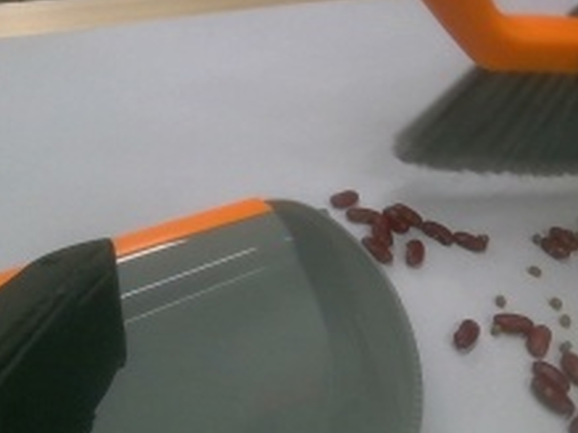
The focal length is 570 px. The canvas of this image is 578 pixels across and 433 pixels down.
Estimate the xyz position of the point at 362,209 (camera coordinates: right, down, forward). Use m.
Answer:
(0.035, -0.003, 0.268)

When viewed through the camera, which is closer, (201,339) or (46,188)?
(201,339)

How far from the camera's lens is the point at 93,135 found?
28.9cm

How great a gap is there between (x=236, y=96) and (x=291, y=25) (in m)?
0.116

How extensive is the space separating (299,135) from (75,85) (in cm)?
12.6

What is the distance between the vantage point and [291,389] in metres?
0.192

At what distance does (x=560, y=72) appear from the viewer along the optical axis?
0.234 m

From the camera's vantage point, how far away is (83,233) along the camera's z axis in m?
0.237

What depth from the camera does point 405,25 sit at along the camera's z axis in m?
0.455

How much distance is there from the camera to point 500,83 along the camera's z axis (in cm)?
25.5

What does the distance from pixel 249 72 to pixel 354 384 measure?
22.9 cm

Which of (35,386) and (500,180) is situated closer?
(35,386)

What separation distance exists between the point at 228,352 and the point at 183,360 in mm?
15

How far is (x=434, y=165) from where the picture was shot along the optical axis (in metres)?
0.300

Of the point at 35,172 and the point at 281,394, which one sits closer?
the point at 281,394

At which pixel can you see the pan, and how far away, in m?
[259,347], 0.203 m

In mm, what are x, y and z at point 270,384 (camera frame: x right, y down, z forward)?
(-6, 57, 193)

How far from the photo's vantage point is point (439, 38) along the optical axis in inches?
17.58
